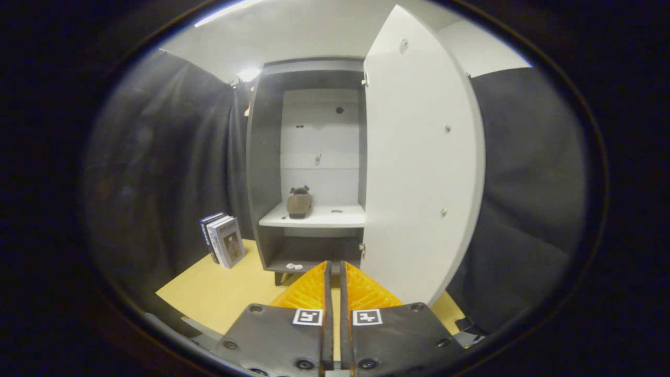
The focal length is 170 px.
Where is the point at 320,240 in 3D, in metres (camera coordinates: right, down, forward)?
(-0.088, 0.236, 0.764)

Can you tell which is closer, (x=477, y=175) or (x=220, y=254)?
(x=477, y=175)

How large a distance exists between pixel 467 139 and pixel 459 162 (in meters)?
0.03

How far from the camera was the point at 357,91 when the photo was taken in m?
0.67

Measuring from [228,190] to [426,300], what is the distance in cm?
116.7

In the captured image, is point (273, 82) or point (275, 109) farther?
point (275, 109)

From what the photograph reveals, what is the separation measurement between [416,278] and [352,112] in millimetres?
757

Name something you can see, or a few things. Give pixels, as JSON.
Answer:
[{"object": "rigid-looking cabinet door", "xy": [419, 157]}]

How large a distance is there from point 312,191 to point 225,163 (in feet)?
2.23

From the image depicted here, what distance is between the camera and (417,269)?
190mm

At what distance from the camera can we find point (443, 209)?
15.1 cm

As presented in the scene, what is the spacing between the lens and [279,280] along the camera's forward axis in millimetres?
570

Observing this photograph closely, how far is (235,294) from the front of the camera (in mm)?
462

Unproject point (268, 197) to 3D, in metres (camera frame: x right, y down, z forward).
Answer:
(-0.249, 0.007, 0.573)

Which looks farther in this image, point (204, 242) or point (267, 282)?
point (204, 242)

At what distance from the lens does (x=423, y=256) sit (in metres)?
0.18

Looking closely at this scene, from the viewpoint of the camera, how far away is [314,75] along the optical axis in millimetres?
448

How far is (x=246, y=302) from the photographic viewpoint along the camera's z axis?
43.4 centimetres
